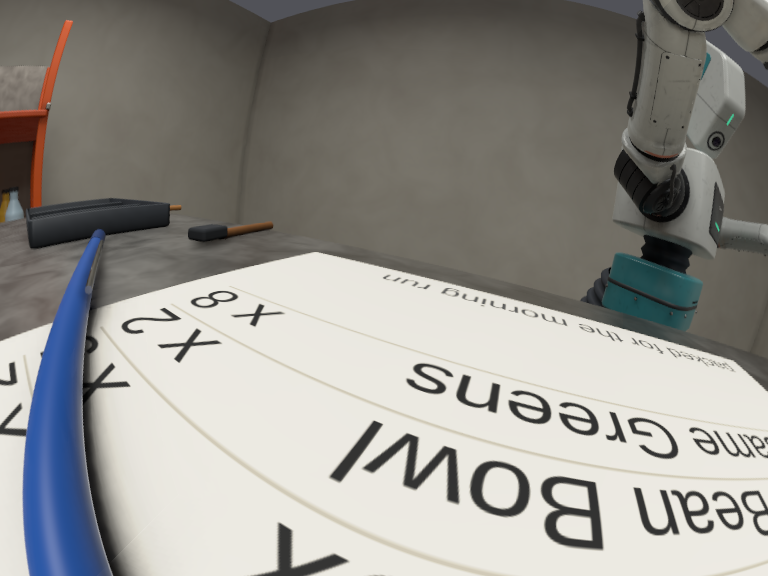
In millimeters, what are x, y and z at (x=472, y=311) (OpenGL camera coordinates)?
(56, -15, -189)

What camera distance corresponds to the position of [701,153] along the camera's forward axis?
0.870 ft

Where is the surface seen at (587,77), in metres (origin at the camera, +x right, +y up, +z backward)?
(1.269, 1.313, -1.280)

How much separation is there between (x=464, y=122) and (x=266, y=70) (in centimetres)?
190.2

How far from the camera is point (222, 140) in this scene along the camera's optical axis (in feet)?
7.068

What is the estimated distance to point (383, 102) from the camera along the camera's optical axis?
185.1 cm

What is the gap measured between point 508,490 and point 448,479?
1.6 cm

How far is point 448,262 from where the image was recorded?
1944mm

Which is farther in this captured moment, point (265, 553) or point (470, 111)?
point (470, 111)

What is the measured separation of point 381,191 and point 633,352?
1.999 meters

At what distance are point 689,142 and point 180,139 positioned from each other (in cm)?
358.6

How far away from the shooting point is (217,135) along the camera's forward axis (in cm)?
208.8

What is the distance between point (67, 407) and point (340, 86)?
246.2cm

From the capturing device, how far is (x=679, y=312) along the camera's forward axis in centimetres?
36.1

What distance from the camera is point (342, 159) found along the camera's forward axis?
207.2cm

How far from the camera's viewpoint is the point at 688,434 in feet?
0.235

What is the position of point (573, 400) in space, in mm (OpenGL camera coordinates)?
(76, -45, -101)

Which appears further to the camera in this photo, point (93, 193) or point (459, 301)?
point (93, 193)

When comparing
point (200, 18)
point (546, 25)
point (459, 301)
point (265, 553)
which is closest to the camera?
point (265, 553)

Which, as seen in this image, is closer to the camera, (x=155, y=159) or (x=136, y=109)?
(x=136, y=109)

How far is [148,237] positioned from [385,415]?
0.362 metres

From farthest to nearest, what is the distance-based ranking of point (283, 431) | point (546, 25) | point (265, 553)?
point (546, 25), point (283, 431), point (265, 553)

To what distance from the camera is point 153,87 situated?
138.8 centimetres
